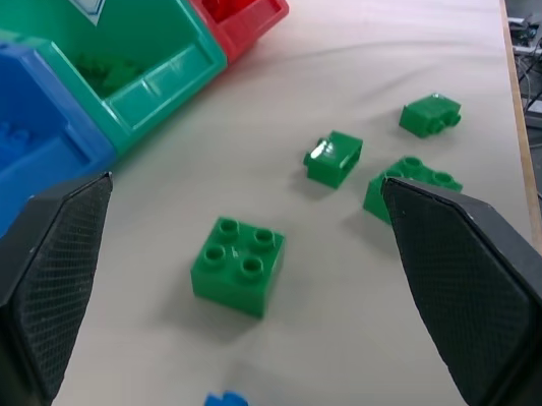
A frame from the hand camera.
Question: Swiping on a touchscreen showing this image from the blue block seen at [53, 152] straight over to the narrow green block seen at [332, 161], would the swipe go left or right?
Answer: right

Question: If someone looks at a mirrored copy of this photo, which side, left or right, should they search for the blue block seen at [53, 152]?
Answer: right

